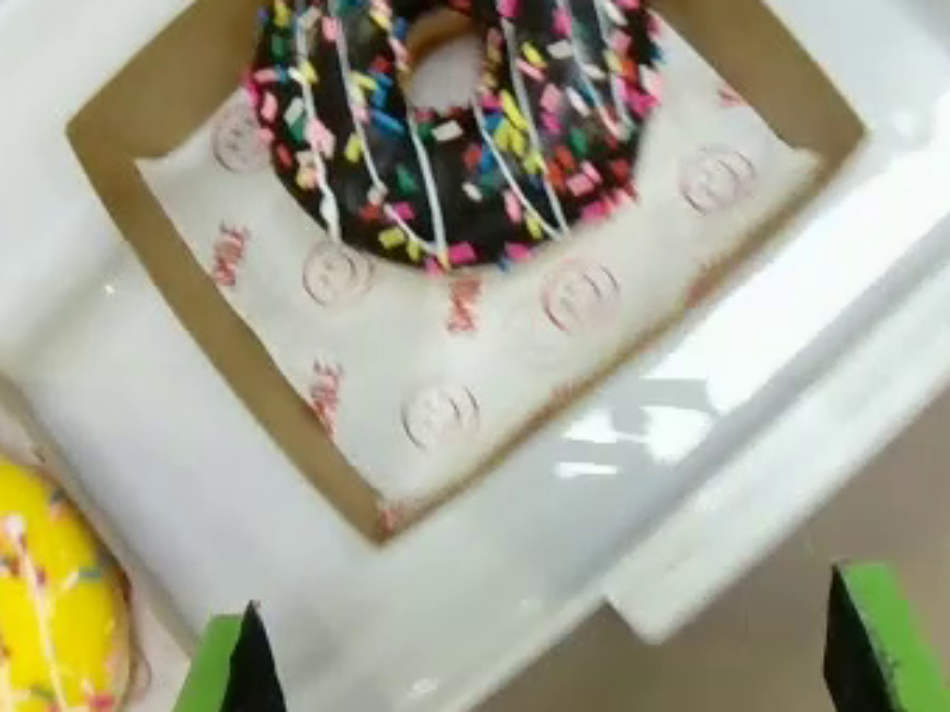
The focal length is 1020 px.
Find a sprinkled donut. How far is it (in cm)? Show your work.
Position in the image: (466, 186)
Opposite edges: (271, 140), (645, 5)
Size in the image = sqrt((645 - 271)**2 + (140 - 5)**2) = 398 px
True size ~ 8.8 cm
Distance = focal length * true size / size in the image = 1020 * 8.8 / 398 = 22.6 cm
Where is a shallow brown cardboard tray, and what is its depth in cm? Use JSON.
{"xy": [180, 77], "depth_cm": 24.0}
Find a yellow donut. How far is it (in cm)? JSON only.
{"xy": [7, 690], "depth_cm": 21.5}
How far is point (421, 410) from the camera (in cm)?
24.5
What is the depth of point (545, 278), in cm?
24.5
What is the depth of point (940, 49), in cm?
23.8
